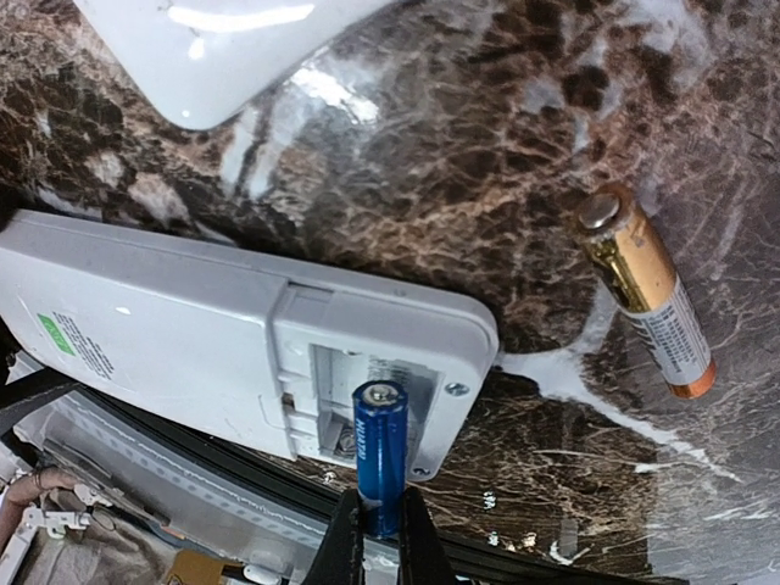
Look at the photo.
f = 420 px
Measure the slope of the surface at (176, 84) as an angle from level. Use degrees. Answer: 5 deg
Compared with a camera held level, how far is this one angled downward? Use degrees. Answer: 46 deg
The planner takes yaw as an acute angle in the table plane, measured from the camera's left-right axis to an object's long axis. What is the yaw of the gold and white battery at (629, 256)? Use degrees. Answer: 44 deg
